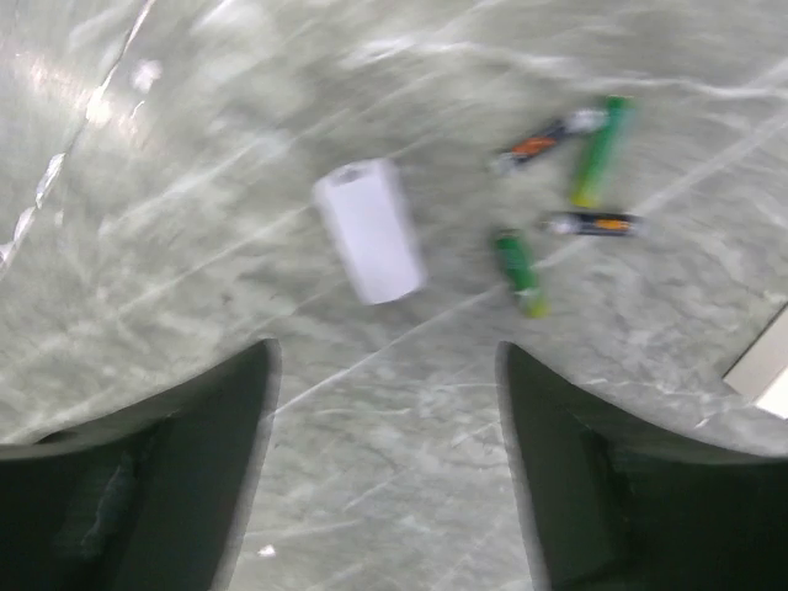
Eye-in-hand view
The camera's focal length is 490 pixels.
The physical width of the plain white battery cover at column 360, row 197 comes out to 0.03 m.
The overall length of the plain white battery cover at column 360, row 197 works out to 0.06 m.
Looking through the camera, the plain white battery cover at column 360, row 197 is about 0.19 m away.
